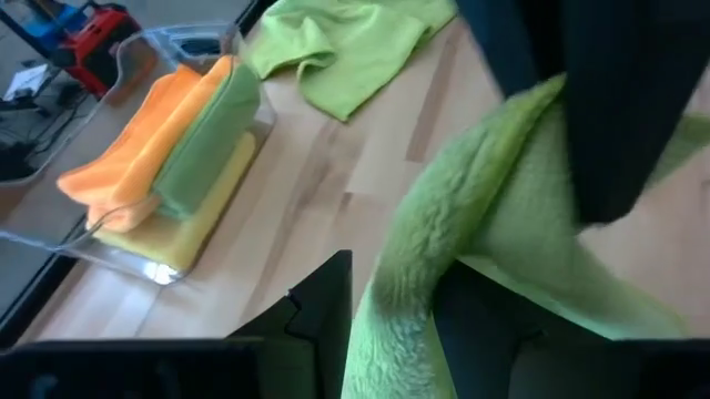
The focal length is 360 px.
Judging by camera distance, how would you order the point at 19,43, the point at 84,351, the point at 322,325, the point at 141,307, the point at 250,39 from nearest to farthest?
the point at 84,351
the point at 322,325
the point at 141,307
the point at 250,39
the point at 19,43

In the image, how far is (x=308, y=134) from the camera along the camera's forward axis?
15.40 inches

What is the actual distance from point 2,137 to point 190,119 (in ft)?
9.50

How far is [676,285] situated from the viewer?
0.724ft

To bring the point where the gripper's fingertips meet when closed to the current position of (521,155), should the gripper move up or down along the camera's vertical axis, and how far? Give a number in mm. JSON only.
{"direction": "up", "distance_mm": 28}

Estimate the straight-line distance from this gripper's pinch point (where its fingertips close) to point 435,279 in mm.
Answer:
20

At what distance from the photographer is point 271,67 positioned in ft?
1.54

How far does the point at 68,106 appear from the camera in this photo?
2.40m

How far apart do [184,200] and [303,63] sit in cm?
22.3

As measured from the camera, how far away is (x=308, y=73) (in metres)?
0.44

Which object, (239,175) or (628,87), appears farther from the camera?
(239,175)

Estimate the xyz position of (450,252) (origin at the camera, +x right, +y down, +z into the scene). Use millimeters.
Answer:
(22, 11, 84)

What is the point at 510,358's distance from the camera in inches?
2.33

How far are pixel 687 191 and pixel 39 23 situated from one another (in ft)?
12.00

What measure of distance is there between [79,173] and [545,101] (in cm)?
42.9

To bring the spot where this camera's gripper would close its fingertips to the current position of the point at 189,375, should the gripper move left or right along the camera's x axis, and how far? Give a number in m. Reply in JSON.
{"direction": "left", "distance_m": 0.027}

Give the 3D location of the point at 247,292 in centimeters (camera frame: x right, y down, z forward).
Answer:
(-9.4, 7.6, 30.7)

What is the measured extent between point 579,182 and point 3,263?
1.880 ft

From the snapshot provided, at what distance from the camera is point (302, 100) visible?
42.7cm

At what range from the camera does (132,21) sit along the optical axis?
2.19m

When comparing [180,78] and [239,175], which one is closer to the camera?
[239,175]

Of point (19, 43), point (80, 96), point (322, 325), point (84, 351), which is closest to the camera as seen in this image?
point (84, 351)

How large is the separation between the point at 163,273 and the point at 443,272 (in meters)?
0.33

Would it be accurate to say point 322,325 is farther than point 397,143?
No

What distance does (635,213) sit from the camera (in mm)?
250

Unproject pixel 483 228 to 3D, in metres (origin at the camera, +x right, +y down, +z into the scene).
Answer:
(0.028, 0.006, 0.079)

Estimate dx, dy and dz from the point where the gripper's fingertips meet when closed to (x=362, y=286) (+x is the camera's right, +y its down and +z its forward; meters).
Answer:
(-0.007, 0.046, 0.171)
